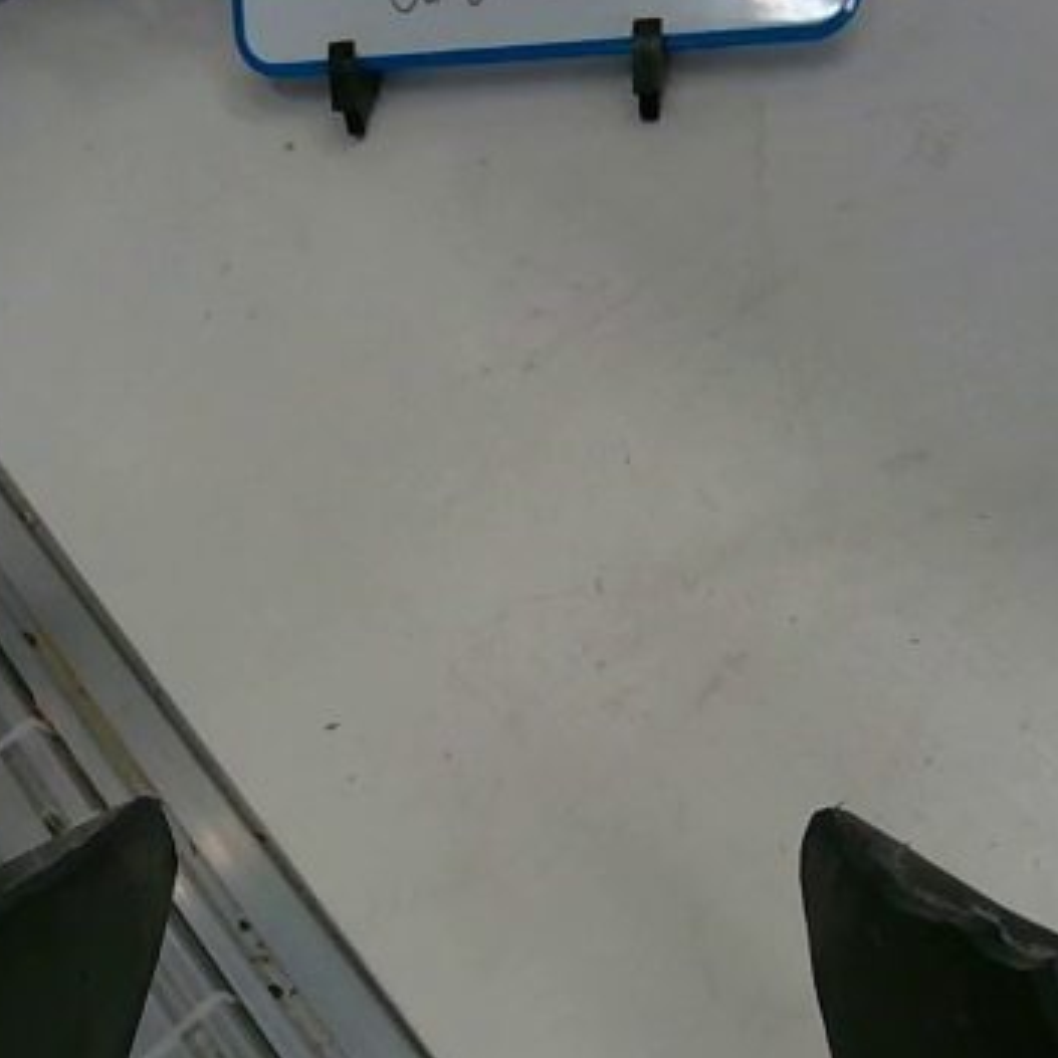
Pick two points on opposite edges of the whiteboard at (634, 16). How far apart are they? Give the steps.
True size ≈ 29.3 cm
Edge pixels: (236, 16), (851, 16)
Size in the image = 851 − 236 = 615 px
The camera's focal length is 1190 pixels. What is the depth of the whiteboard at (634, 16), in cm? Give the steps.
Depth = focal length × true size ÷ size in the image = 1190 × 29.3 ÷ 615 = 56.7 cm
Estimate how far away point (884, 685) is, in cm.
41.4
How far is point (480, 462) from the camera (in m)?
0.488
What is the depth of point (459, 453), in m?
0.492
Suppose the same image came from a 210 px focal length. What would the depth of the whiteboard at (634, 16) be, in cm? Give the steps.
Depth = focal length × true size ÷ size in the image = 210 × 29.3 ÷ 615 = 10.0 cm
